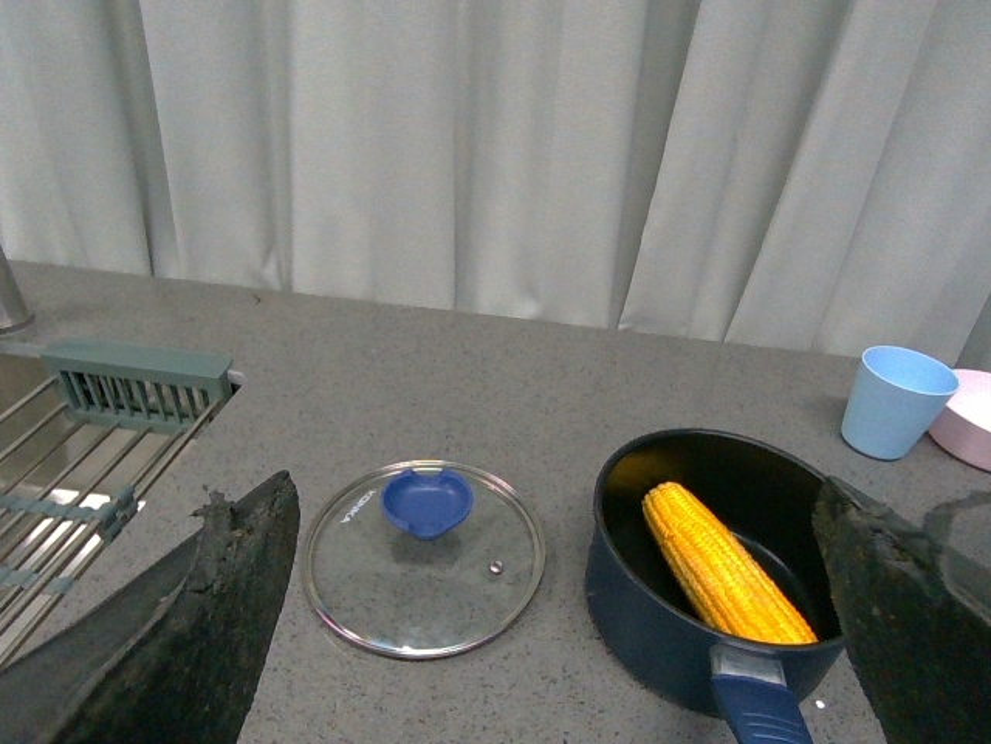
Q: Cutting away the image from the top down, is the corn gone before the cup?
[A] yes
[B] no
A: [B]
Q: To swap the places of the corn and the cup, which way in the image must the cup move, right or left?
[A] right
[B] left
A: [B]
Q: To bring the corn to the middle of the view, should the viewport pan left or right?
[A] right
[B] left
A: [A]
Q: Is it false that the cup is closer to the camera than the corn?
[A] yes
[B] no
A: [A]
